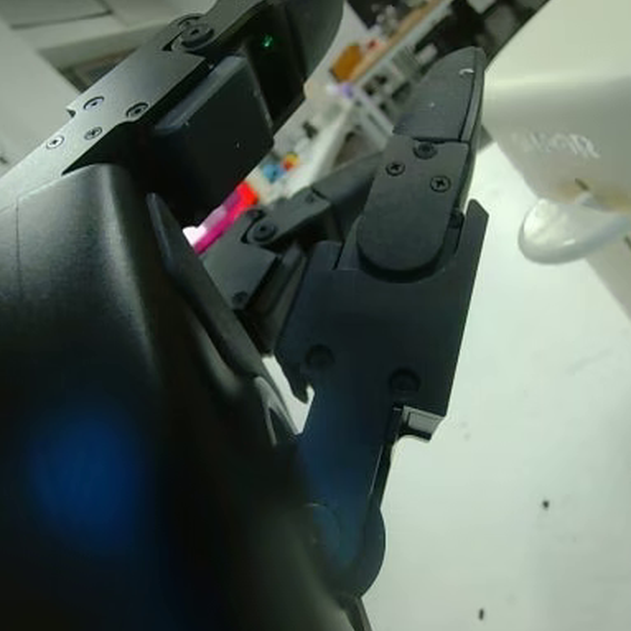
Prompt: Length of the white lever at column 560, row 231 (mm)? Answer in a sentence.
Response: The longest measurement of the white lever at column 560, row 231 is around 32 mm.

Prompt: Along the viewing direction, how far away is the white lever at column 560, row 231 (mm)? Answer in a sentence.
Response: Seen from the camera, the white lever at column 560, row 231 lies at a depth of 142 mm.

